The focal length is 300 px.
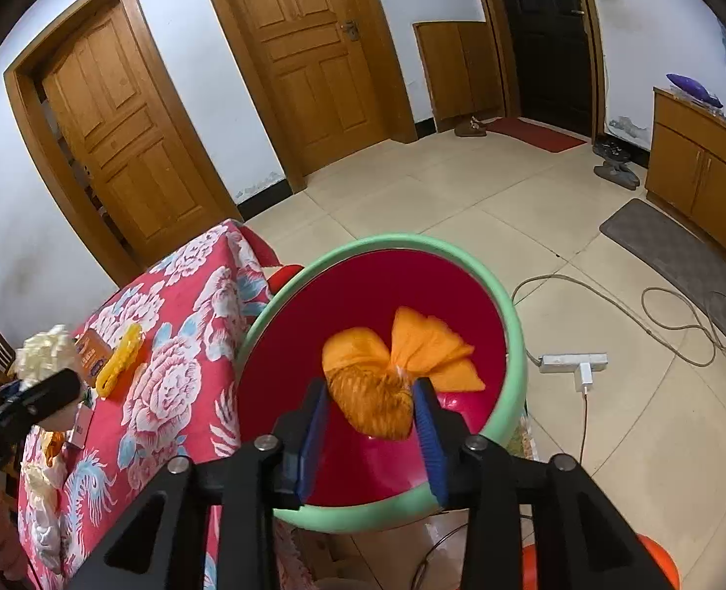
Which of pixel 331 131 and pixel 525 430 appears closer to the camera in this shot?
pixel 525 430

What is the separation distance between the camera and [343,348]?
13.0cm

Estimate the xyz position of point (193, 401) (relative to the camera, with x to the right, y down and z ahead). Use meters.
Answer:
(-0.127, 0.078, 0.191)

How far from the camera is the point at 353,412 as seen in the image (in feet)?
0.370

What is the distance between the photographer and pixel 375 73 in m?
1.726

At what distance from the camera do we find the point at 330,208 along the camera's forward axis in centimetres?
155.1

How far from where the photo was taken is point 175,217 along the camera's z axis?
69.00 inches

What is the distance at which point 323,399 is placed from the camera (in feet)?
0.348

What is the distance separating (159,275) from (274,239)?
1160 millimetres

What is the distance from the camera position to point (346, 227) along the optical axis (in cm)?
136.6

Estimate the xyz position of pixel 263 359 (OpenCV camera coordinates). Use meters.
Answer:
(-0.099, 0.063, 0.283)

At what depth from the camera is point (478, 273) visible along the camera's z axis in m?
0.214

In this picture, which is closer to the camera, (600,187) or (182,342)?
(182,342)

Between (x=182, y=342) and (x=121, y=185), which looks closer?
(x=182, y=342)

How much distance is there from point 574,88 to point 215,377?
2.539 m

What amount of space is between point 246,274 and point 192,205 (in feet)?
5.959

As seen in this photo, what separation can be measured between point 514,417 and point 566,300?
0.811 m
